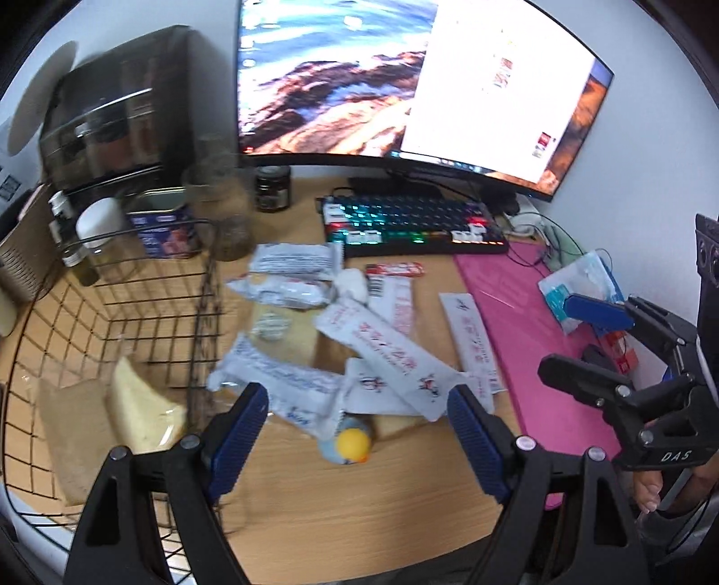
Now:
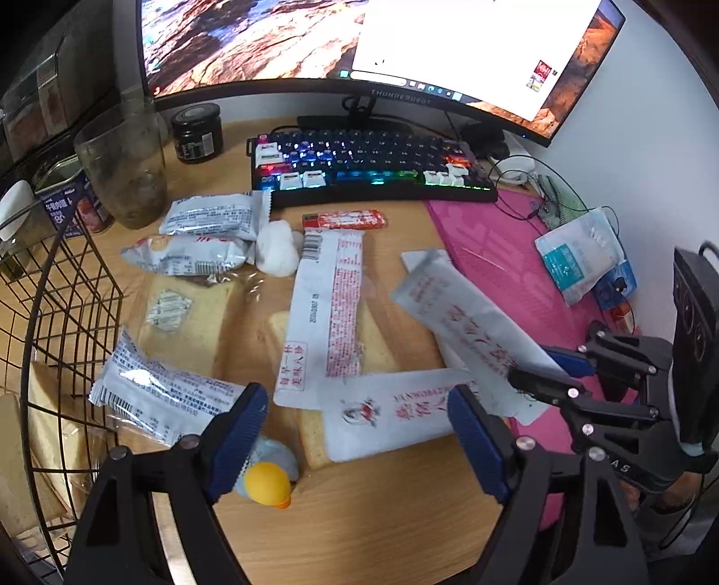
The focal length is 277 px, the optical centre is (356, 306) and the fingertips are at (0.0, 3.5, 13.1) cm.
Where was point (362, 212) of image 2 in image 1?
[408, 263]
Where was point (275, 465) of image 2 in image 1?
[359, 430]
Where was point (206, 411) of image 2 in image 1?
[314, 389]
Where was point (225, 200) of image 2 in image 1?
[308, 249]
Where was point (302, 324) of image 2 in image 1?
[374, 340]
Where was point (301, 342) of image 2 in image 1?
[374, 352]
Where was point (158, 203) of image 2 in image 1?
[246, 242]
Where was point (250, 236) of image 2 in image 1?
[331, 278]
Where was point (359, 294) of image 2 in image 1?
[411, 321]
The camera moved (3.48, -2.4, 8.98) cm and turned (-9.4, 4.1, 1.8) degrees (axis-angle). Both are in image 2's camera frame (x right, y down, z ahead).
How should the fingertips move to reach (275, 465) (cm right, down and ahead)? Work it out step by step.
Match in image 1: (359, 430)
Lens distortion: too large to triangulate
Estimated depth ≈ 13.3 cm
Right of the camera ≈ -4.6 cm
Down from the camera ≈ 9.0 cm
Offset = (right, down, depth) - fingertips = (-4.6, 9.0, 13.3) - (0.0, 3.5, 13.1) = (-4.6, 5.5, 0.2) cm
Between the fingers? no
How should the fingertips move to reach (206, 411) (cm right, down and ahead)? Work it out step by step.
Match in image 1: (314, 389)
Lens distortion: too large to triangulate
Estimated depth ≈ 12.6 cm
Right of the camera ≈ -8.1 cm
Down from the camera ≈ 5.7 cm
Offset = (right, down, depth) - fingertips = (-8.1, 5.7, 12.6) - (0.0, 3.5, 13.1) = (-8.1, 2.2, -0.5) cm
Between the fingers? no
